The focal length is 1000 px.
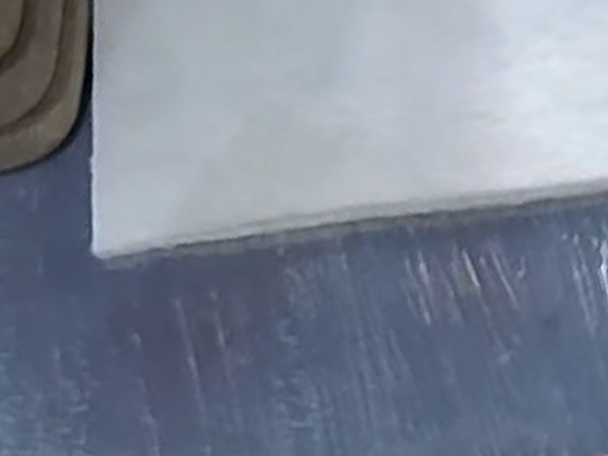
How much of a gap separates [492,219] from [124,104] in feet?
1.12

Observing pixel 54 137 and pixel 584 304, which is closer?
pixel 584 304

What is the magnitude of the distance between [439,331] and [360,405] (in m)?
0.09

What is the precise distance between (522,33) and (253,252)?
1.045 feet

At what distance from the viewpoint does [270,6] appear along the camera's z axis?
0.95 metres

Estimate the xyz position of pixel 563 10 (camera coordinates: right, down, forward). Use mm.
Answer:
(240, -201, 904)

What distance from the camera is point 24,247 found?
0.88 m

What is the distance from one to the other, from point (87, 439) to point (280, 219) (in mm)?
236

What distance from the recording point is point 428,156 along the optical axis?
87.3 centimetres

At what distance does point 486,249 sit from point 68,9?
428 mm

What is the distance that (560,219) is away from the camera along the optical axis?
84.0 cm

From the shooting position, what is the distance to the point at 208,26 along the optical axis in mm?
942

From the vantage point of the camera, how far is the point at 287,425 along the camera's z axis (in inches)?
31.20

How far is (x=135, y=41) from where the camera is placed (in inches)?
36.62

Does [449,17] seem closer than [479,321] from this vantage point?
No

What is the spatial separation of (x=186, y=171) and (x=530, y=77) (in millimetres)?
318

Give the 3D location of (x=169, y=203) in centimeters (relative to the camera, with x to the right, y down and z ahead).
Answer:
(-11.4, -2.1, 87.0)

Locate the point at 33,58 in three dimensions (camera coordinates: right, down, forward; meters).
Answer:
(-0.222, -0.140, 0.841)

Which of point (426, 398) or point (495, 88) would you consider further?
point (495, 88)

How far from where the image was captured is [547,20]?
90.5 centimetres

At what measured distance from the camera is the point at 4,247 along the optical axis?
2.921ft
